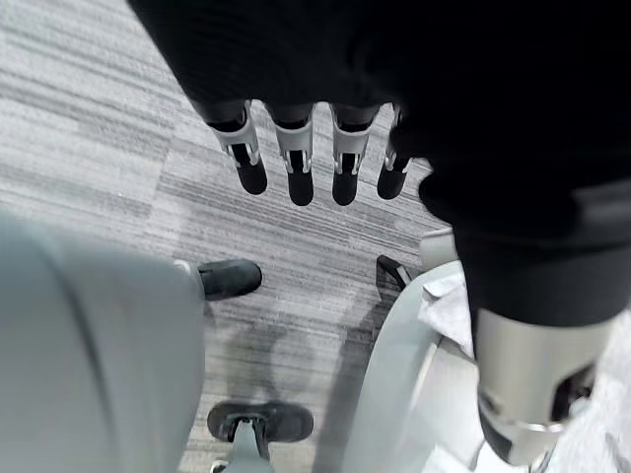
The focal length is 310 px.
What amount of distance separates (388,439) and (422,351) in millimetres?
112

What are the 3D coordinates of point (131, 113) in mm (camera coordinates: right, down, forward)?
(-323, -238, 524)

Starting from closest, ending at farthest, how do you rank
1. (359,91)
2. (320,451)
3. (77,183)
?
(359,91) → (77,183) → (320,451)

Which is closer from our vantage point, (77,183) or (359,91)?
(359,91)

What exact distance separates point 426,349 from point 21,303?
33.4 cm

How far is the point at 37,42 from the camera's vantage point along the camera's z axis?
49.0 centimetres

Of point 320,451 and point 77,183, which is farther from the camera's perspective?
point 320,451

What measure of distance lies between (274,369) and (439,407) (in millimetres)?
341

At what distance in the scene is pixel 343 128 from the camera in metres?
0.143

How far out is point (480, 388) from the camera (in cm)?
8.2

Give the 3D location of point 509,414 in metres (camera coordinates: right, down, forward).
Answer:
(0.046, 0.040, 0.077)

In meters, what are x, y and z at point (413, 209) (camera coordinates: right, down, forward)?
(0.196, -0.097, 0.664)

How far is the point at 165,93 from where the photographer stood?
0.539 m

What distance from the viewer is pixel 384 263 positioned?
1.985 feet

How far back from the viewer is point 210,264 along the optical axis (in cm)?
53.6

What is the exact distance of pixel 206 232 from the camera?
0.548 m

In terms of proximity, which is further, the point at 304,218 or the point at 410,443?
the point at 304,218

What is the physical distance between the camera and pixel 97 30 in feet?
1.685

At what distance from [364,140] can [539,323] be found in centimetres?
12.1

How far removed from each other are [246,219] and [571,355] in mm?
546

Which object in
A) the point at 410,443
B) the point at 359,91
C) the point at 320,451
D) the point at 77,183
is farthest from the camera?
the point at 320,451

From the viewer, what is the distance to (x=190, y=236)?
0.541 metres

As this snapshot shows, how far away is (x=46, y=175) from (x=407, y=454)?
644 millimetres
